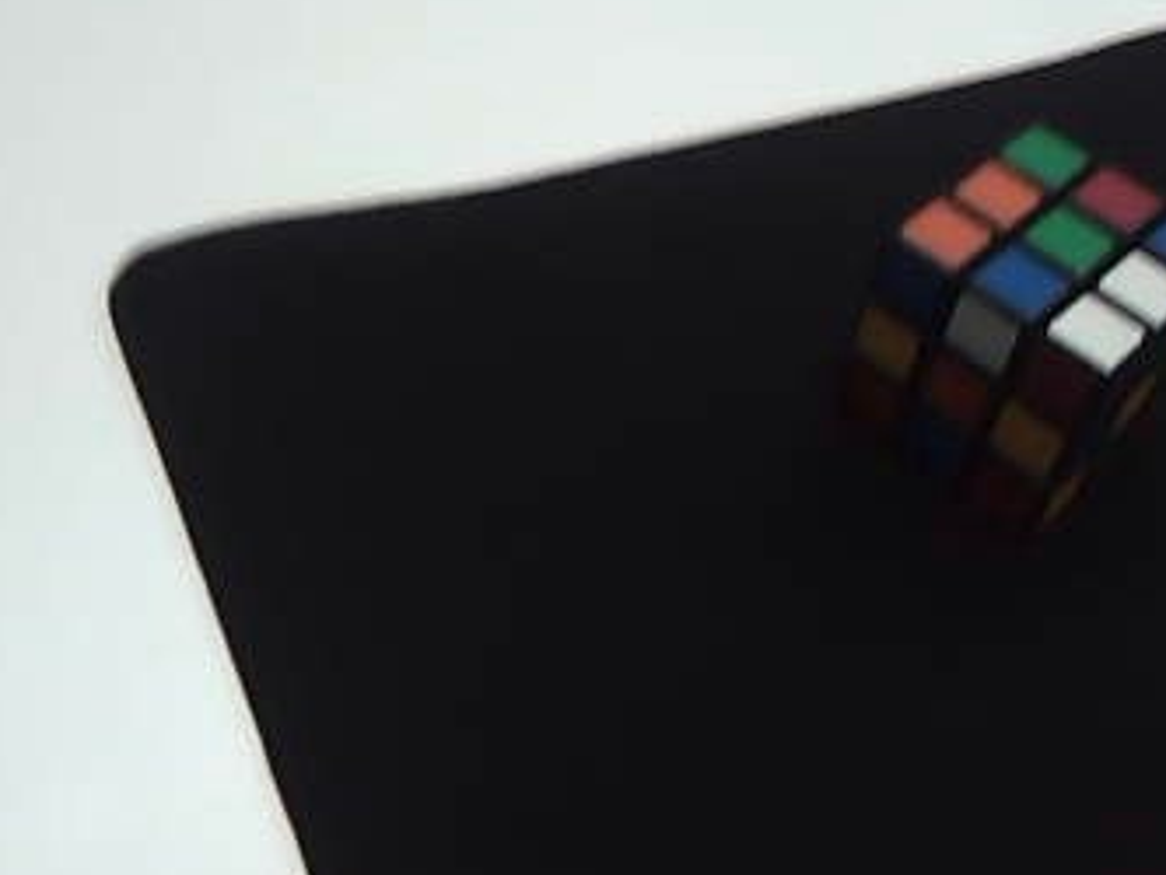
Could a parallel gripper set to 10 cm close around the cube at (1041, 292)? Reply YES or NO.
YES
